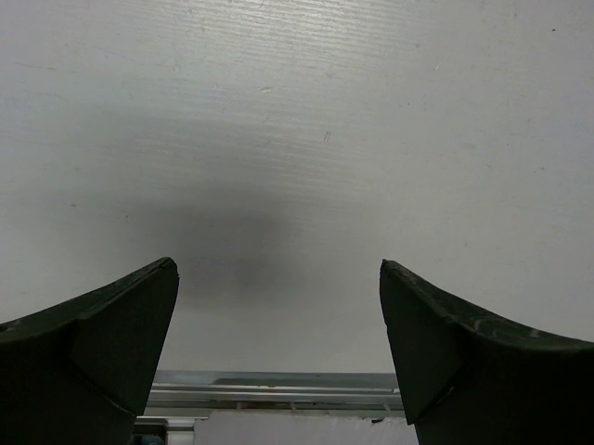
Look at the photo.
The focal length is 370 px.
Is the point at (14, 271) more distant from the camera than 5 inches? yes
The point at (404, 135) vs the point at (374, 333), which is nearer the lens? the point at (404, 135)
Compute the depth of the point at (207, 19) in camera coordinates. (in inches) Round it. 8 inches
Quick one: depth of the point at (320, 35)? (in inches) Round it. 9 inches
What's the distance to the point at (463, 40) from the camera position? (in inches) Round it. 9 inches
